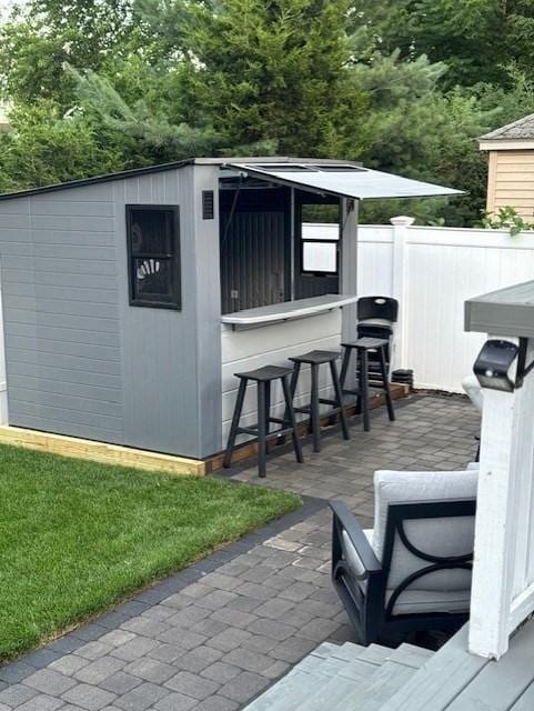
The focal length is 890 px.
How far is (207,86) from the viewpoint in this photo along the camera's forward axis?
12.8 metres

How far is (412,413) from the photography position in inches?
339

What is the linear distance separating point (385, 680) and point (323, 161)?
5.58 meters

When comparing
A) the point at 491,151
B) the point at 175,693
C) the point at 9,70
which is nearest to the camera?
the point at 175,693

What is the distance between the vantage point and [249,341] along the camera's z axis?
7.15m

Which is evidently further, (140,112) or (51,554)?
(140,112)

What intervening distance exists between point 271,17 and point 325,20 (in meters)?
0.80

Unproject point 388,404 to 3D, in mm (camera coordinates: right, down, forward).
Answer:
(1130, 461, 8328)

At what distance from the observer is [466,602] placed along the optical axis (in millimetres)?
3850

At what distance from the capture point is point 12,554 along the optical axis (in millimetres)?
5168

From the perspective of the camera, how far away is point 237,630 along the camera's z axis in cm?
438

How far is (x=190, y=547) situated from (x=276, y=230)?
447 cm

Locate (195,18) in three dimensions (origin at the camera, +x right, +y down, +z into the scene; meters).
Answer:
(-1.04, -4.95, 13.12)

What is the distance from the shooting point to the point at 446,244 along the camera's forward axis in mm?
9172

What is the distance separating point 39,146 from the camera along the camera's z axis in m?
13.7

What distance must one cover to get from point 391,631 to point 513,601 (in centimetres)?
102

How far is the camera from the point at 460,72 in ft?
64.8

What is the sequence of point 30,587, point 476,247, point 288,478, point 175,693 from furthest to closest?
point 476,247, point 288,478, point 30,587, point 175,693

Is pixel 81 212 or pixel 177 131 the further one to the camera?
pixel 177 131

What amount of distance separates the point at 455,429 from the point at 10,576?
14.7 feet

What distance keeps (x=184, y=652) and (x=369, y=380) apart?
5.47m

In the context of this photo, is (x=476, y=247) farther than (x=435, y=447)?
Yes

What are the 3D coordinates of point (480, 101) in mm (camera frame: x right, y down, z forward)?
(4181, -4976, 17500)
